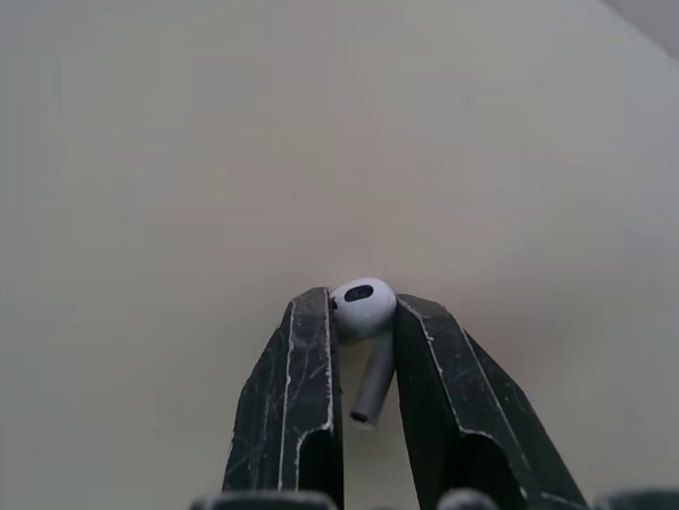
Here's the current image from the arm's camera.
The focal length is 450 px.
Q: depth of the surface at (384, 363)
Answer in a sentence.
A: The surface at (384, 363) sits 9.4 cm from the camera.
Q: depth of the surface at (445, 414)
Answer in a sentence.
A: The surface at (445, 414) sits 6.2 cm from the camera.
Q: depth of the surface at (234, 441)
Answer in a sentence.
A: The surface at (234, 441) sits 5.9 cm from the camera.
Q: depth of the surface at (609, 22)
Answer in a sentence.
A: The surface at (609, 22) sits 12.3 cm from the camera.
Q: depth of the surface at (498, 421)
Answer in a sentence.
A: The surface at (498, 421) sits 6.1 cm from the camera.
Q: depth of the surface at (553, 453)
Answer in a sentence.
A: The surface at (553, 453) sits 5.9 cm from the camera.
